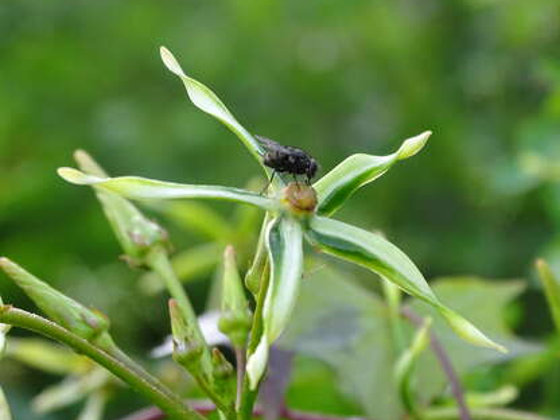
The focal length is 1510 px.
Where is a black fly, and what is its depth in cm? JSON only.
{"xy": [287, 159], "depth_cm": 13.4}
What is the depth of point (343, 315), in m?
0.170
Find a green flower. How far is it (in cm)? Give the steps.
Position in the image: (296, 221)
Edges: (62, 168), (502, 350)
Apparent size = √((502 − 62)² + (350 − 168)²) = 476 px
True size ≈ 4.0 cm
Distance = focal length × true size / apparent size = 1510 × 4.0 / 476 = 12.7 cm
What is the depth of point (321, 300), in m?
0.169
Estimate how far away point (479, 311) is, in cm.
17.5
